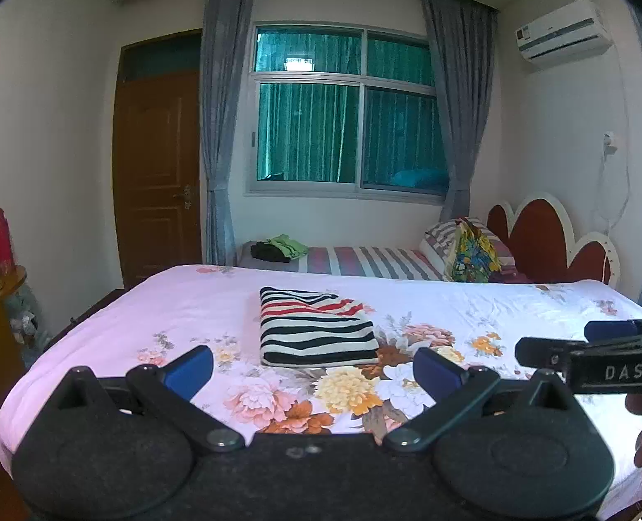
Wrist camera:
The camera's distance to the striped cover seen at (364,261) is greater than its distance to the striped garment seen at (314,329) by 1.44 m.
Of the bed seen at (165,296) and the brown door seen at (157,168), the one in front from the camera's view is the bed.
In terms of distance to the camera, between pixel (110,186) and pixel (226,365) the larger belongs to pixel (110,186).
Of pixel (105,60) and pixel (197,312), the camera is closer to pixel (197,312).
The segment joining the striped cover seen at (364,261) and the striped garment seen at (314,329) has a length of 1.47 m.
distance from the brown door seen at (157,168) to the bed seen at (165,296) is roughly 1.72 m
